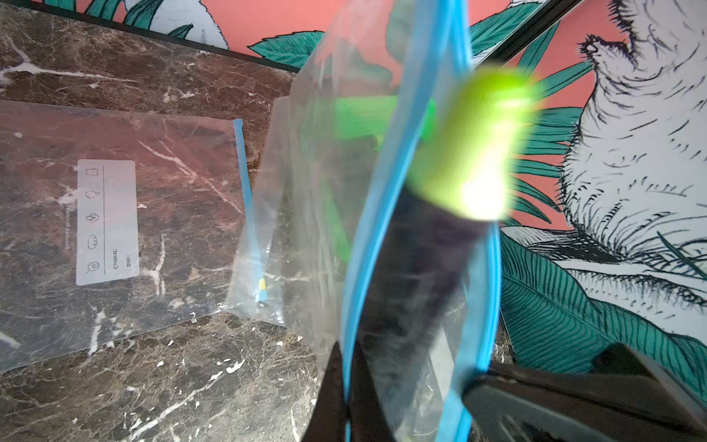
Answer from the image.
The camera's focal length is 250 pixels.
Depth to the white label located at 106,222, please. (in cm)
28.9

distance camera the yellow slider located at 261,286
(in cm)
34.8

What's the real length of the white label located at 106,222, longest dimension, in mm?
139

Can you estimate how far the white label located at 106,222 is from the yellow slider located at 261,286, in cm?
19.2

